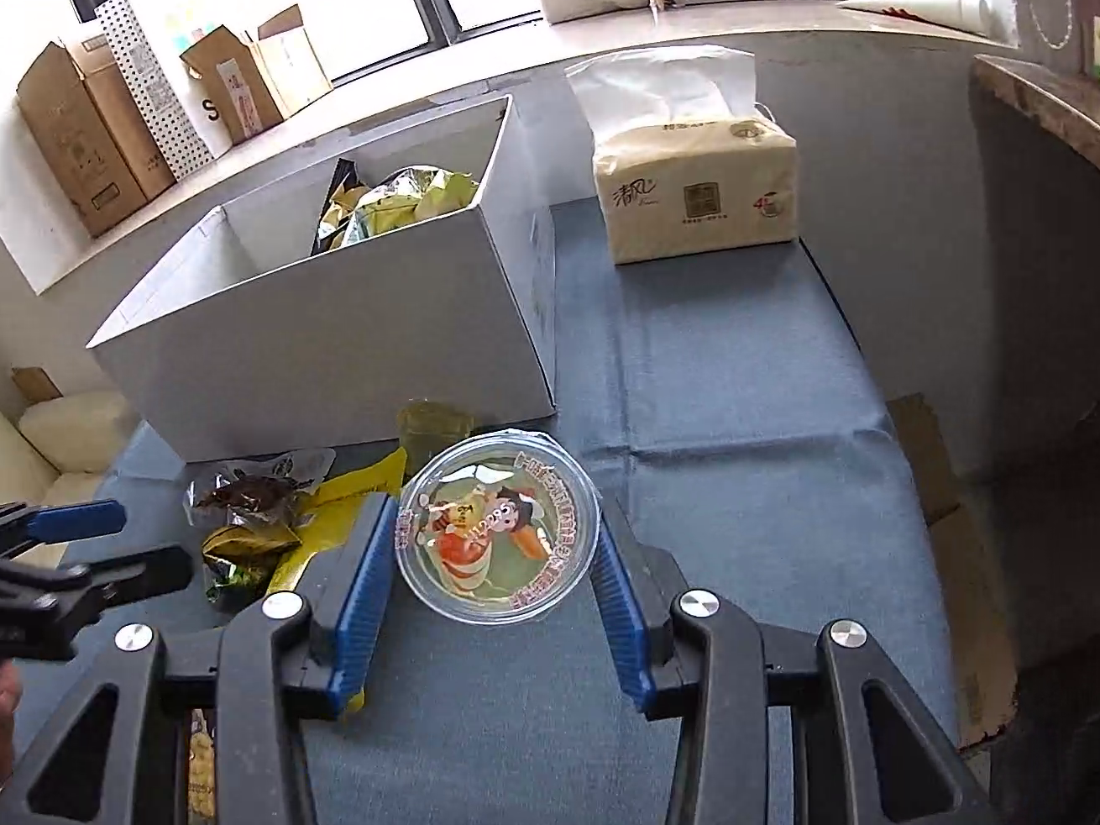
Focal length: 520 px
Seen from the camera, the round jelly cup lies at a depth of 10.8cm.
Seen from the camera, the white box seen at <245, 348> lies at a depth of 25.2cm.
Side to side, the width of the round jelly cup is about 4.6cm.
